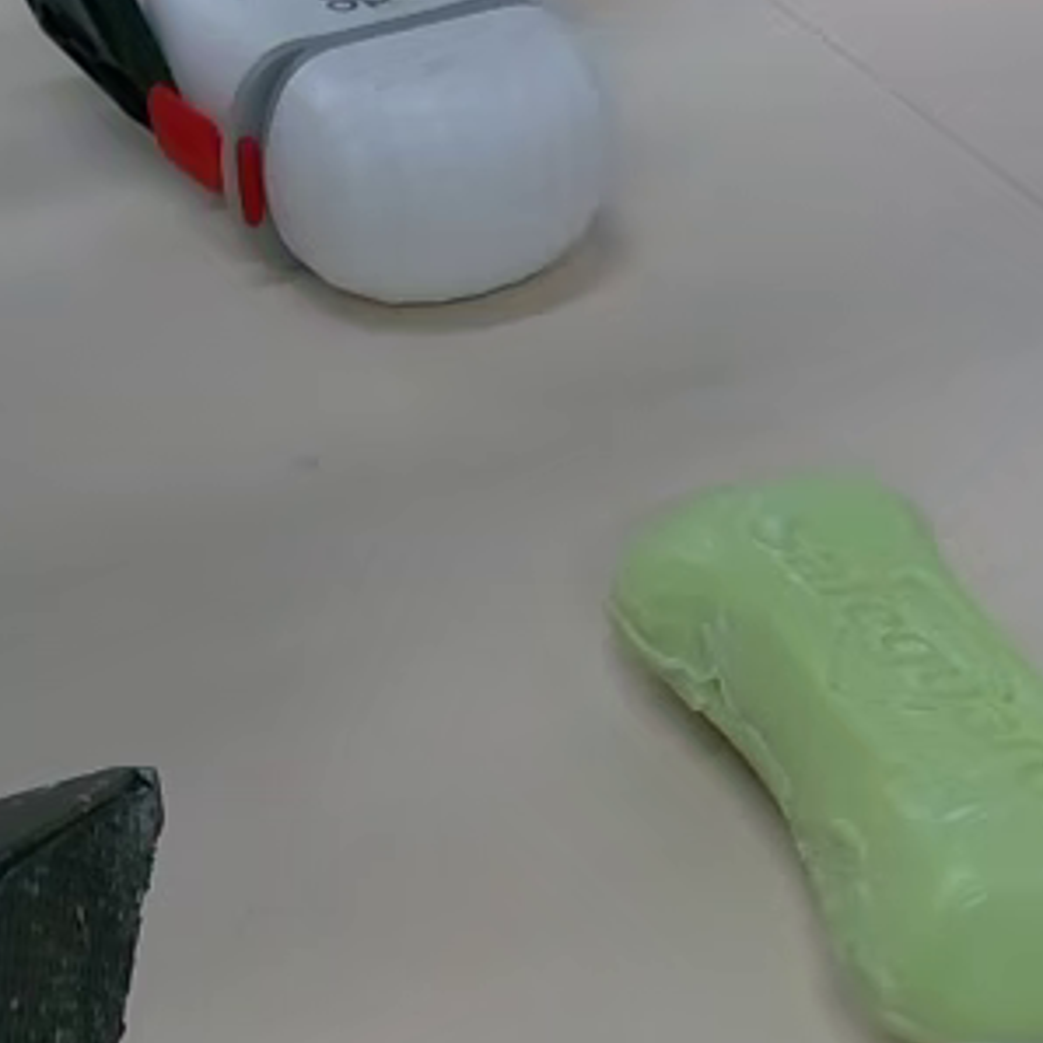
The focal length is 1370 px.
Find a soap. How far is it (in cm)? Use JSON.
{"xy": [876, 750], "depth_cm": 15.6}
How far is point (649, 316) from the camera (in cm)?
25.6
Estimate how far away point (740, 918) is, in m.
0.170
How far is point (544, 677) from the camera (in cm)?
19.7
